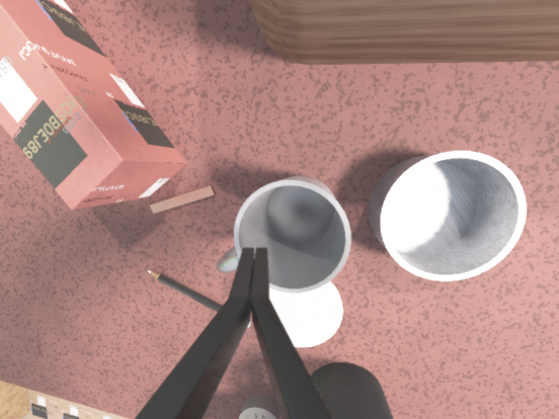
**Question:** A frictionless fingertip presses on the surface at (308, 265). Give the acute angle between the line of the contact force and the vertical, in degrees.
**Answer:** 90°

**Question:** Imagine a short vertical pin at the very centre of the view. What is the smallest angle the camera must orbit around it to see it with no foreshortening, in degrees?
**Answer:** 77°

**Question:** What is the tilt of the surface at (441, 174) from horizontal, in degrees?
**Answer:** 0°

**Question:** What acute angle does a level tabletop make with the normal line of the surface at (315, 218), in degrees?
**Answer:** 90°

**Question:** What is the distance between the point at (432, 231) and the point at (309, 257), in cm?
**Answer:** 11.8 cm

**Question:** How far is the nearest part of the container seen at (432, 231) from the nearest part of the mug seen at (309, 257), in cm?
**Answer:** 2.8 cm

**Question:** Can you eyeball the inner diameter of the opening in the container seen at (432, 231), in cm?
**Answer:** 8.7 cm

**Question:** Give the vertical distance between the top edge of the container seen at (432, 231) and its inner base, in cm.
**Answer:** 4.2 cm

